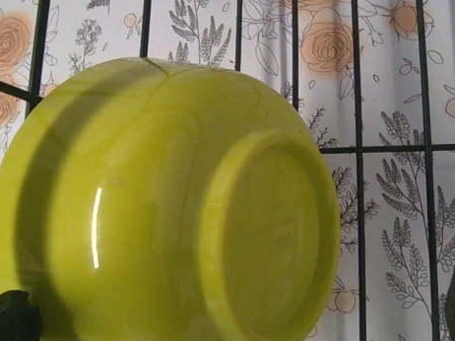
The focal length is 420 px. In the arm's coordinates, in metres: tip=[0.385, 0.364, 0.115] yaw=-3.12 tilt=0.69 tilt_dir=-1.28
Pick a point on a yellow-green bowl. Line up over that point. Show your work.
Yellow-green bowl: at (158, 228)
Where the gripper would land: (240, 312)
Gap right in the picture ≈ -0.014 m
Gap up in the picture ≈ 0.018 m
Picture right, in the arm's axes = (cos(yaw), sin(yaw)) = (cos(-3.12), sin(-3.12)) = (-1.000, -0.022)
Picture up, in the arm's axes = (-sin(yaw), cos(yaw)) = (0.022, -1.000)
Move = gap right × picture right + gap up × picture up = -0.014 × (-1.000, -0.022) + 0.018 × (0.022, -1.000) = (0.014, -0.018) m
Target = tip + move = (0.385, 0.364) + (0.014, -0.018) = (0.399, 0.346) m
Length of the move = √(0.014² + (-0.018)²) = 0.023 m
Lined up to begin with (within 0.02 m)? 0.023 ≥ 0.02, so no
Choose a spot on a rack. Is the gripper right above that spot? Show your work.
Rack: at (421, 148)
Where the gripper would land: (240, 312)
Gap right in the picture ≈ 0.059 m
Gap up in the picture ≈ 0.059 m
Picture right, in the arm's axes = (cos(yaw), sin(yaw)) = (cos(-3.12), sin(-3.12)) = (-1.000, -0.022)
Picture up, in the arm's axes = (-sin(yaw), cos(yaw)) = (0.022, -1.000)
Move = gap right × picture right + gap up × picture up = 0.059 × (-1.000, -0.022) + 0.059 × (0.022, -1.000) = (-0.058, -0.060) m
Target = tip + move = (0.385, 0.364) + (-0.058, -0.060) = (0.327, 0.304) m
Length of the move = √((-0.058)² + (-0.060)²) = 0.083 m
Lined up (within 0.02 m)? 0.083 ≥ 0.02, so no
